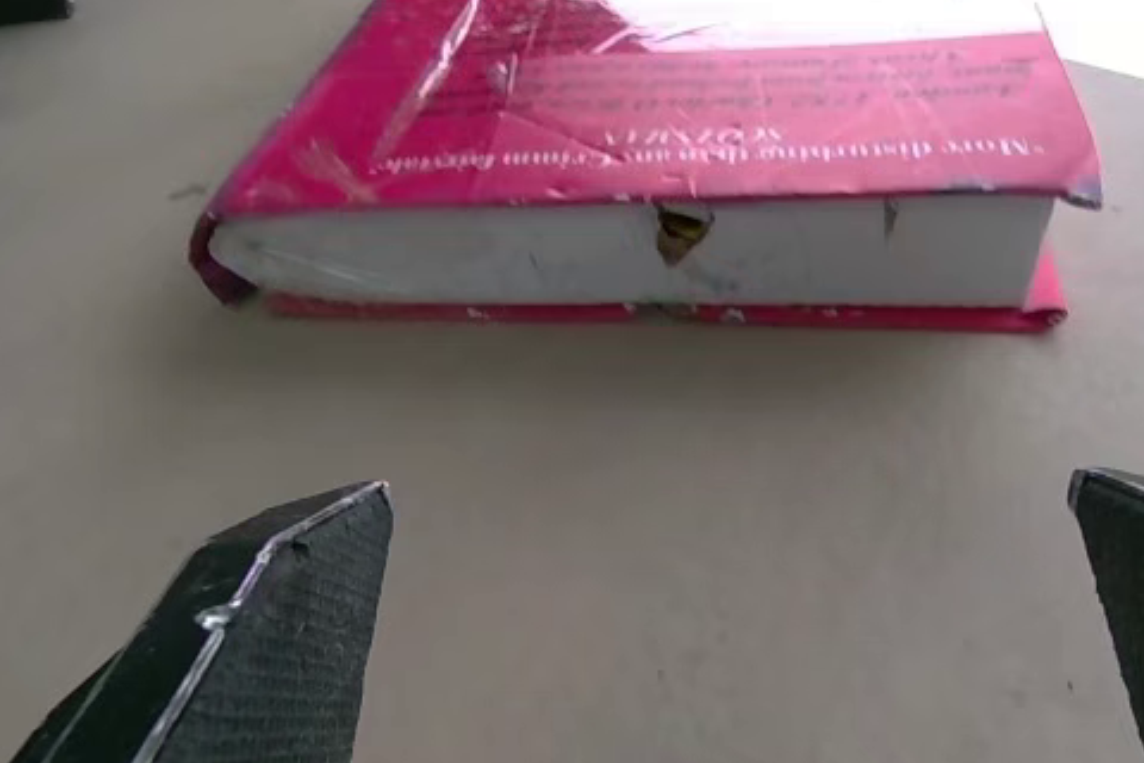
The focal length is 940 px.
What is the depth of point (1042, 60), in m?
0.177
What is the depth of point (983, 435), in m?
0.158
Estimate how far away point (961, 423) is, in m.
0.160
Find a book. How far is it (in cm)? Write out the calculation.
Location: (709, 75)
Opposite edges: (323, 68), (1069, 81)
Apparent size = sqrt((1069 - 323)**2 + (81 - 68)**2) = 746 px
Real size ~ 15.0 cm
Depth = focal length * real size / apparent size = 940 * 15.0 / 746 = 18.9 cm
